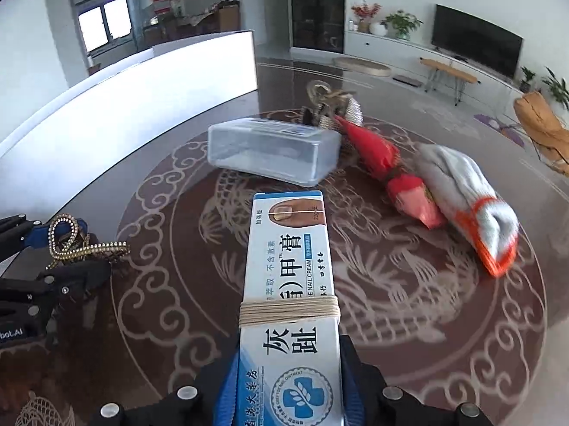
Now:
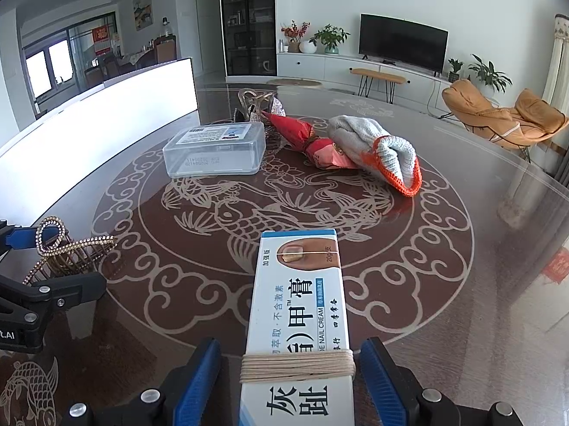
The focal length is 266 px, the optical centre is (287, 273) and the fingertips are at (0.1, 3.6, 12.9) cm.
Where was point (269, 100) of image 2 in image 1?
[345, 102]
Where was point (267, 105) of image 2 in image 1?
[341, 105]
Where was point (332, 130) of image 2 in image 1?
[421, 161]
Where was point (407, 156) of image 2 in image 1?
[507, 229]
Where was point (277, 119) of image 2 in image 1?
[355, 133]
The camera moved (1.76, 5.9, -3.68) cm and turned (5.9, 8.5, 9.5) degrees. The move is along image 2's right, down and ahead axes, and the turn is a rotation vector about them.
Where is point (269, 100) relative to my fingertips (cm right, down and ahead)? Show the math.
In image 1: (345, 102)
Lens distortion: too large to triangulate
Depth ≈ 25.0 cm
Right of the camera ≈ -2.0 cm
Down from the camera ≈ -19.3 cm
From the fingertips = (right, down, depth) - fingertips = (-2.0, -19.3, 25.0) - (0.1, 3.6, 12.9) = (-2.1, -22.9, 12.1) cm
Would closing now pinch that exact spot? no
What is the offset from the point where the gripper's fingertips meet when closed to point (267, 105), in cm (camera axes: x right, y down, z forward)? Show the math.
In image 1: (341, 105)
Lens distortion: too large to triangulate
Depth ≈ 25.3 cm
Right of the camera ≈ -2.2 cm
Down from the camera ≈ -18.9 cm
From the fingertips = (right, down, depth) - fingertips = (-2.2, -18.9, 25.3) - (0.1, 3.6, 12.9) = (-2.3, -22.5, 12.4) cm
Would closing now pinch that exact spot? no
